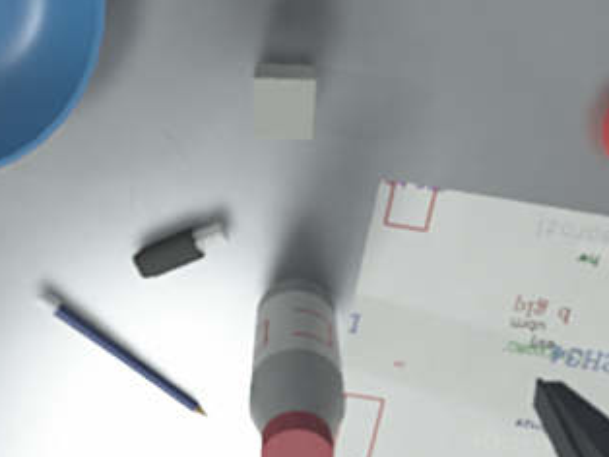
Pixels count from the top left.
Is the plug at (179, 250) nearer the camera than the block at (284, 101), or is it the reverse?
The block

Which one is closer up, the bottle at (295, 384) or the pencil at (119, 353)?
The bottle

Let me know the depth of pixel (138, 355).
42.6 centimetres

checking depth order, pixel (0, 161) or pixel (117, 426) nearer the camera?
Pixel (0, 161)

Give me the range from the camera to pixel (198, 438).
44.6 centimetres

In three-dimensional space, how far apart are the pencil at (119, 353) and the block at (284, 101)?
17.2 centimetres

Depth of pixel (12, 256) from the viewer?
40.3 centimetres

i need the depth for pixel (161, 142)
38.2 centimetres

